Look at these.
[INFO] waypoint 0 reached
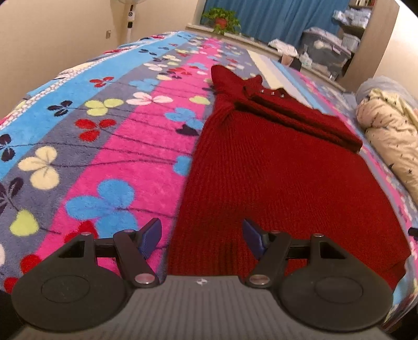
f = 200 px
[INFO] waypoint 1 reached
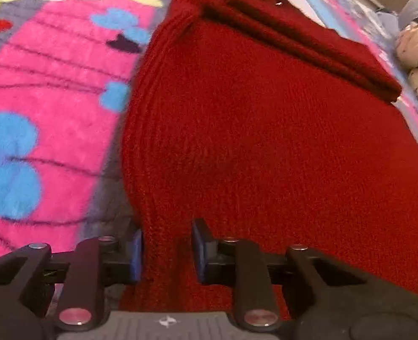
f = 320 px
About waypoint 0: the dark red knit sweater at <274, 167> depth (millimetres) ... 274
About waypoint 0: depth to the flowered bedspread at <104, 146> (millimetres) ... 221
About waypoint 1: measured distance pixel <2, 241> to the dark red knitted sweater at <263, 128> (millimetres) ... 220
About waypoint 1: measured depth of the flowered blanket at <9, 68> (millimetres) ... 193
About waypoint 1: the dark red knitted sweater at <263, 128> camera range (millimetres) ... 273
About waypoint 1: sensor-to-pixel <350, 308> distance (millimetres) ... 64
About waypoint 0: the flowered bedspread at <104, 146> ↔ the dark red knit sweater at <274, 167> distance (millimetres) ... 237
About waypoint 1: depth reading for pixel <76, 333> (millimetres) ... 54
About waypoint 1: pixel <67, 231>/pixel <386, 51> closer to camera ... pixel <67, 231>
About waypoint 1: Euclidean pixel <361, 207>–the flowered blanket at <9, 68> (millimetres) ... 325
